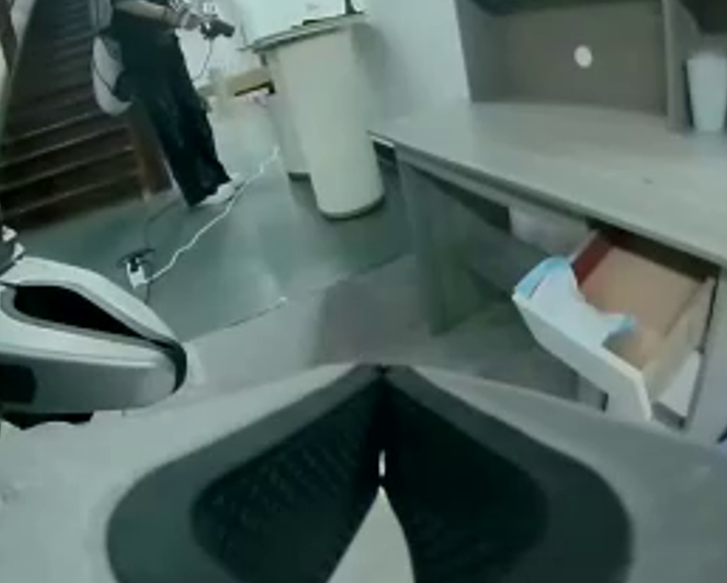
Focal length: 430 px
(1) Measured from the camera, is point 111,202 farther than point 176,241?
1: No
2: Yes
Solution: 2
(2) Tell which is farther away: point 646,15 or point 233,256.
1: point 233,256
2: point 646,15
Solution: 1
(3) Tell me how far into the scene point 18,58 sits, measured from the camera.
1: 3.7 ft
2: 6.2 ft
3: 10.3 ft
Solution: 3
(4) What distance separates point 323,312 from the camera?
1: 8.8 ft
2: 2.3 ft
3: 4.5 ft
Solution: 3
